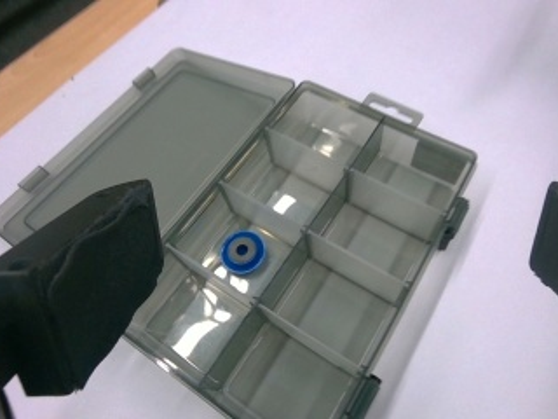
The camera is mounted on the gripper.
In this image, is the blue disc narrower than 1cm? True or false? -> false
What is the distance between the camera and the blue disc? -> 25.0cm
